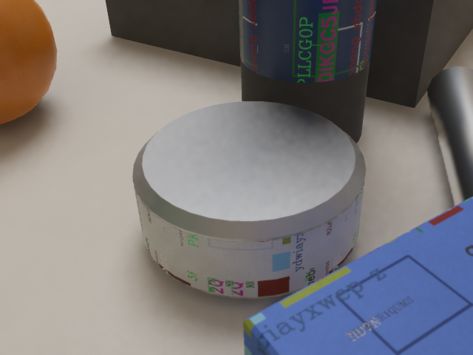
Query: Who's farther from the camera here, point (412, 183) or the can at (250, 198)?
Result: Point (412, 183) is further.
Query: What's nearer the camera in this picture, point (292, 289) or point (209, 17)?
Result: It looks like point (292, 289) is nearer.
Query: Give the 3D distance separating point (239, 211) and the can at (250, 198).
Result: Approximately 0.007 meters.
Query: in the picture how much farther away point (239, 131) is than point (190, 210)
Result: I'd say 0.038 meters.
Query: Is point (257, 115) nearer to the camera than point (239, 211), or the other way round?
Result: Looks like point (239, 211).
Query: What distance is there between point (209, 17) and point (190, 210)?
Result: It comes to 0.190 meters.
